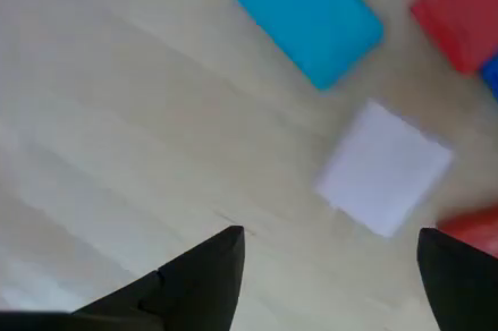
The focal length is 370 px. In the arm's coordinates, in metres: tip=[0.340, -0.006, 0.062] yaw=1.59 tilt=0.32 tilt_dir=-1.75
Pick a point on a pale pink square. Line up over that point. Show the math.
Pale pink square: at (385, 183)
Going straight down, the gripper lands at: (356, 192)
Offset right in the picture ≈ 0.011 m
Offset up in the picture ≈ 0.006 m
Picture right, in the arm's axes = (cos(yaw), sin(yaw)) = (cos(1.59), sin(1.59)) = (-0.019, 1.000)
Picture up, in the arm's axes = (-sin(yaw), cos(yaw)) = (-1.000, -0.019)
Move = offset right × picture right + offset up × picture up = 0.011 × (-0.019, 1.000) + 0.006 × (-1.000, -0.019) = (-0.006, 0.011) m
New position = tip + move = (0.340, -0.006) + (-0.006, 0.011) = (0.334, 0.005) m
Distance to move = √((-0.006)² + 0.011²) = 0.013 m
Already lined up (within 0.02 m)? 0.013 < 0.02, so yes
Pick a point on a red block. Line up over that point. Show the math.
Red block: at (496, 235)
Going straight down, the gripper lands at: (356, 192)
Offset right in the picture ≈ 0.058 m
Offset up in the picture ≈ -0.017 m
Picture right, in the arm's axes = (cos(yaw), sin(yaw)) = (cos(1.59), sin(1.59)) = (-0.019, 1.000)
Picture up, in the arm's axes = (-sin(yaw), cos(yaw)) = (-1.000, -0.019)
Move = offset right × picture right + offset up × picture up = 0.058 × (-0.019, 1.000) + (-0.017) × (-1.000, -0.019) = (0.016, 0.058) m
New position = tip + move = (0.340, -0.006) + (0.016, 0.058) = (0.356, 0.052) m
Distance to move = √(0.016² + 0.058²) = 0.060 m
Already lined up (within 0.02 m)? 0.060 ≥ 0.02, so no
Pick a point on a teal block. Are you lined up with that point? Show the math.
Teal block: at (306, 16)
Going straight down, the gripper lands at: (356, 192)
Offset right in the picture ≈ -0.024 m
Offset up in the picture ≈ 0.070 m
Picture right, in the arm's axes = (cos(yaw), sin(yaw)) = (cos(1.59), sin(1.59)) = (-0.019, 1.000)
Picture up, in the arm's axes = (-sin(yaw), cos(yaw)) = (-1.000, -0.019)
Move = offset right × picture right + offset up × picture up = -0.024 × (-0.019, 1.000) + 0.070 × (-1.000, -0.019) = (-0.070, -0.025) m
New position = tip + move = (0.340, -0.006) + (-0.070, -0.025) = (0.270, -0.031) m
Distance to move = √((-0.070)² + (-0.025)²) = 0.074 m
Lined up (within 0.02 m)? 0.074 ≥ 0.02, so no
